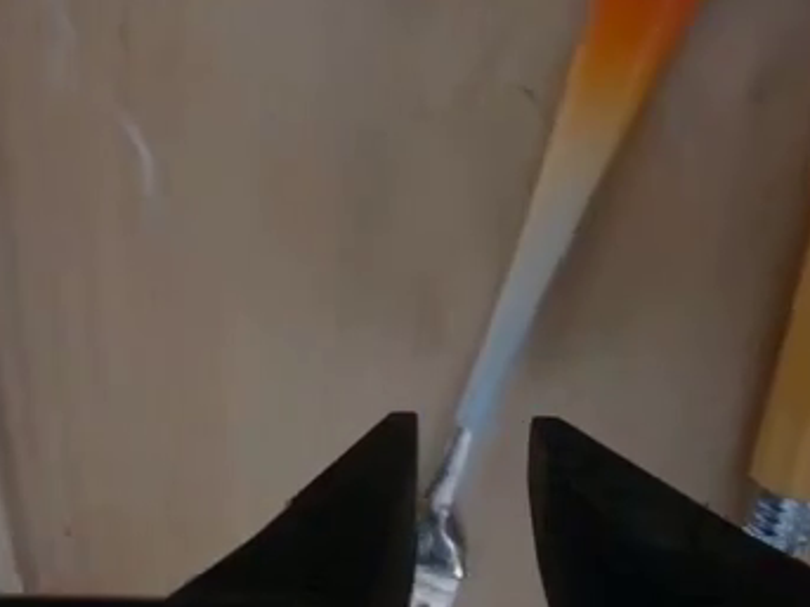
Measure the gap from the fingertips to the tines at column 440, row 568.
1. 2.3 cm
2. 4.7 cm

2.

How far am I from the orange-handled fork at column 603, row 154, measured at the fingertips?
1. 4.6 cm
2. 3.1 cm
3. 2.0 cm
4. 6.9 cm

1.

